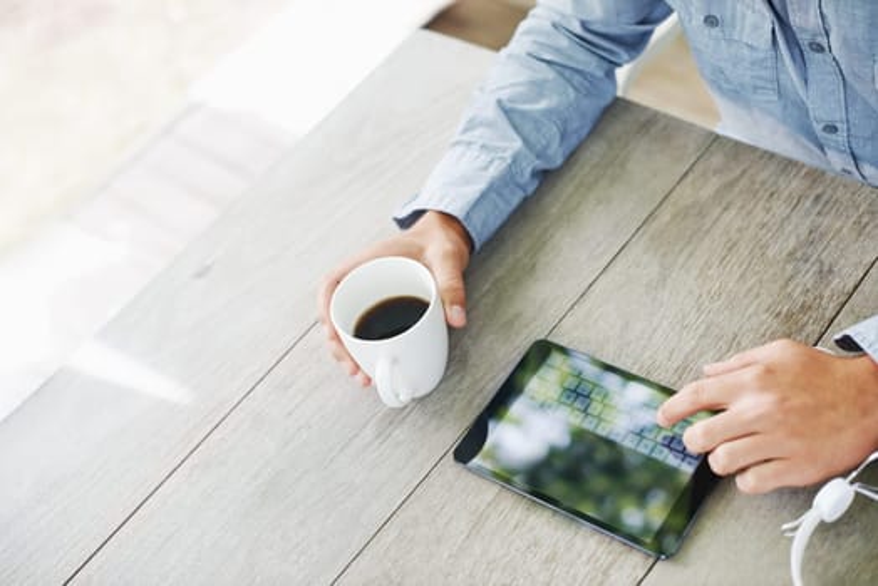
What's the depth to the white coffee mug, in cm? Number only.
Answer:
114
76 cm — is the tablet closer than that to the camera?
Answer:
no
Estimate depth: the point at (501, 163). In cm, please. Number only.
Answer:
130
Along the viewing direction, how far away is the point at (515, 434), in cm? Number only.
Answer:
116
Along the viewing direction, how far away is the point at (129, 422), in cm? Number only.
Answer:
123
